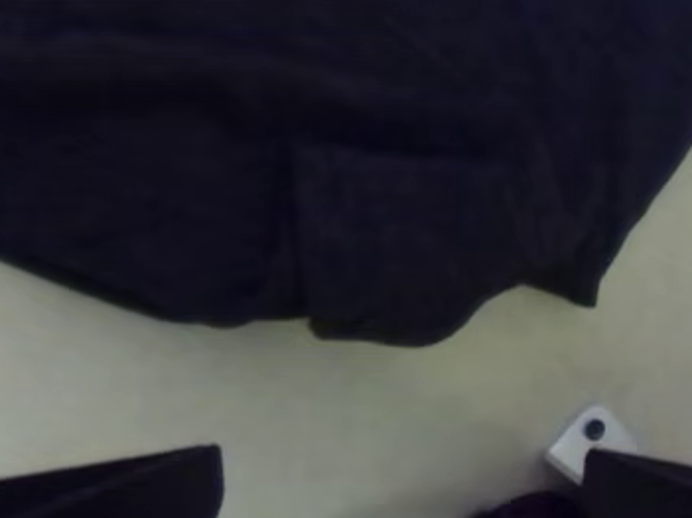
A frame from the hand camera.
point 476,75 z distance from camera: 181 mm
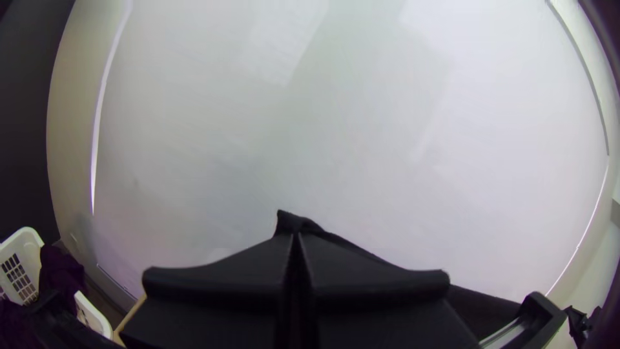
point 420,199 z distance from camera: 360 mm
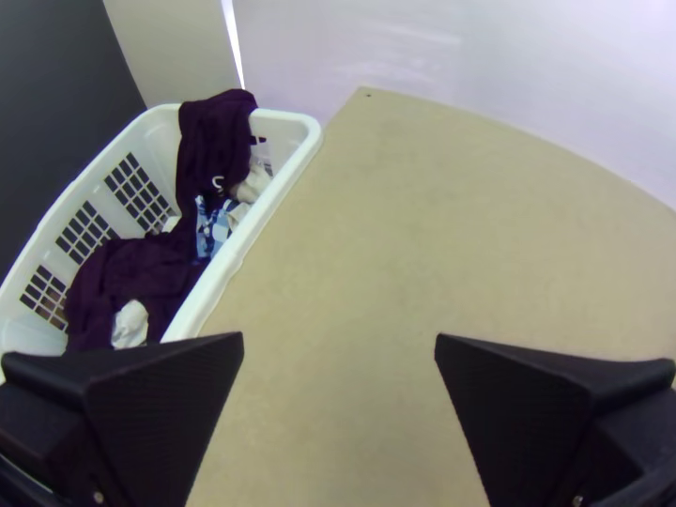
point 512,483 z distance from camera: 56 mm
